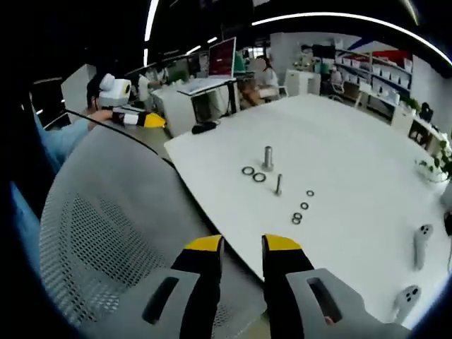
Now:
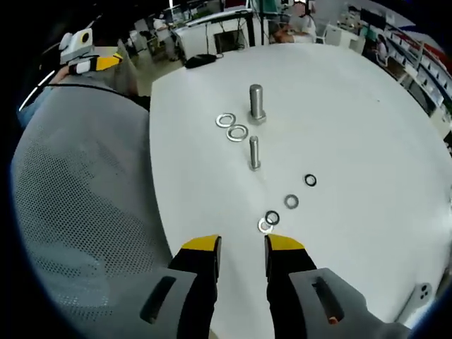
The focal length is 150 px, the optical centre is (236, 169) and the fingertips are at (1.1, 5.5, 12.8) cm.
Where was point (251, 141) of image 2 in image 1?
[279, 176]
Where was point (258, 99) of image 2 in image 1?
[269, 155]
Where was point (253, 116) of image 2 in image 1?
[266, 166]
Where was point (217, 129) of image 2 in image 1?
[244, 177]
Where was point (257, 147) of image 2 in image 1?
[281, 181]
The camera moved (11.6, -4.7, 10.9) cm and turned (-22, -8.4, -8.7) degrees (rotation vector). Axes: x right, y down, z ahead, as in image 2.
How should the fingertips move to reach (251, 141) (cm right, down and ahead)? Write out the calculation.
Same point in image 1: (279, 176)
Lens distortion: small
Corrected for the turn = (279, 176) rotated by (22, 8.4, 8.7) degrees = (310, 124)
Disparity in x = 310 - 251 = 59 px
Pixels from centre = 310 - 236 = 74 px
Depth = (focal length * move right - pixels from centre * move ahead) / disparity = (150 * 11.6 - 74 * 10.9) / 59 = (1740 - 806.6) / 59 = 933.4 / 59 = 15.8 cm
Right of the camera = (x - centre x) * depth / focal length = (251 - 236) * 15.8 / 150 = 1.6 cm
Down from the camera = (y - centre y) * depth / focal length = (141 - 169) * 15.8 / 150 = -2.9 cm
Offset = (right, down, depth) - fingertips = (1.6, -2.9, 15.8) - (1.1, 5.5, 12.8) = (0.5, -8.4, 3.0) cm
Between the fingers? no
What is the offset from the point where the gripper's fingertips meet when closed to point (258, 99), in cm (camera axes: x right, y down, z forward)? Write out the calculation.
Same point in image 1: (269, 155)
Lens distortion: small
Corrected for the turn = (269, 155) rotated by (22, 8.4, 8.7) degrees = (306, 98)
Disparity in x = 306 - 258 = 48 px
Pixels from centre = 306 - 236 = 70 px
Depth = (focal length * move right - pixels from centre * move ahead) / disparity = (150 * 11.6 - 70 * 10.9) / 48 = (1740 - 763) / 48 = 977 / 48 = 20.4 cm
Right of the camera ≈ 3.1 cm
Down from the camera ≈ -10.5 cm
Offset = (right, down, depth) - fingertips = (3.1, -10.5, 20.4) - (1.1, 5.5, 12.8) = (2.0, -16.0, 7.6) cm
Between the fingers? no
